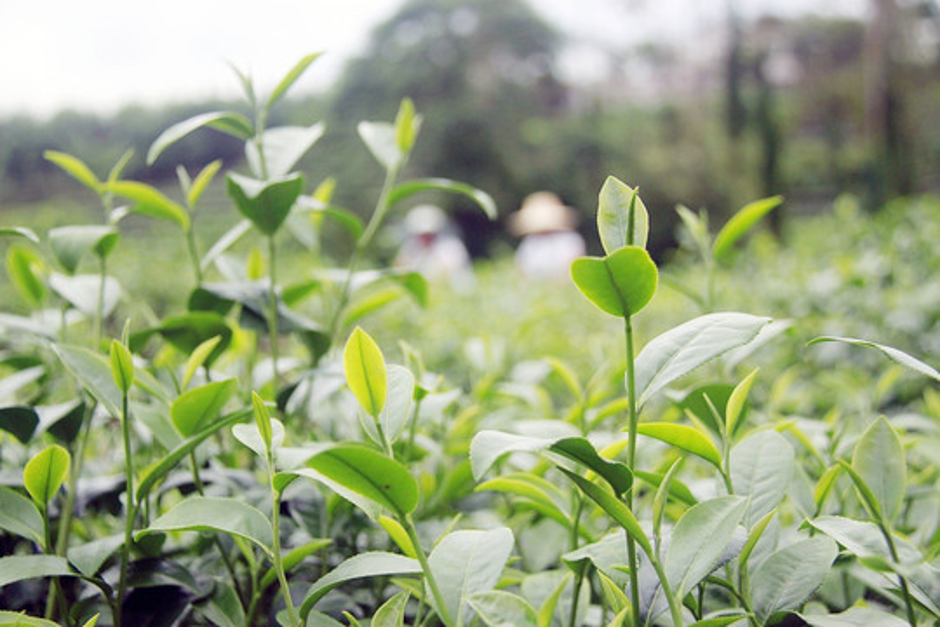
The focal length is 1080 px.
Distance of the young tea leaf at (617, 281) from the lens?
17.5 in
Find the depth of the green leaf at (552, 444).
16.5 in
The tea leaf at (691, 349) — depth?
18.2 in
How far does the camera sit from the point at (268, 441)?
18.3 in
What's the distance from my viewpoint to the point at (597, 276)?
17.5 in
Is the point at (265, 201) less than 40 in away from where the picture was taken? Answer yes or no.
Yes
